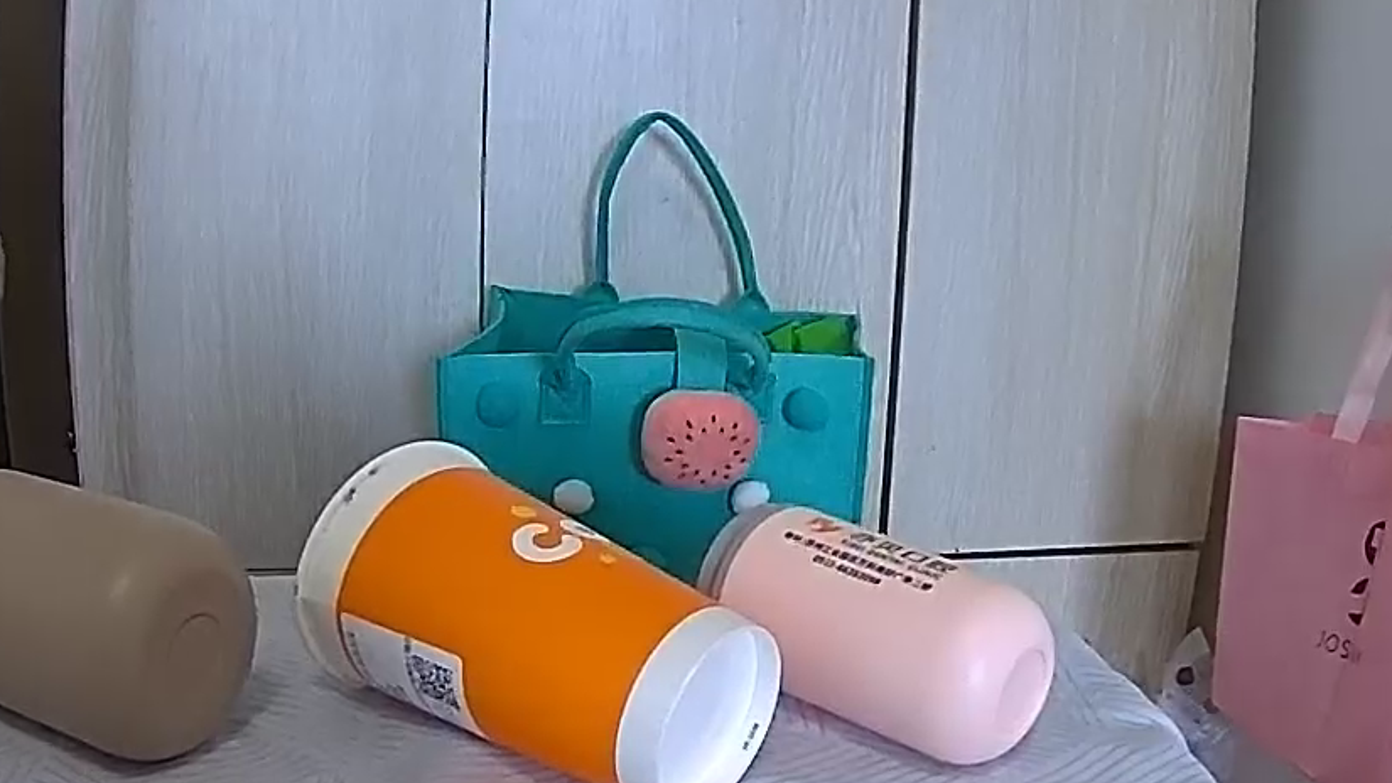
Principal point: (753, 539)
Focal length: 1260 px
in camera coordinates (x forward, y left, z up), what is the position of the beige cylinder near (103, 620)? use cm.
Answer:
(32.0, 18.1, -2.1)
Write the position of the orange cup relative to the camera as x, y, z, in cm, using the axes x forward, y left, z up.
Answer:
(35.4, 8.8, -1.3)
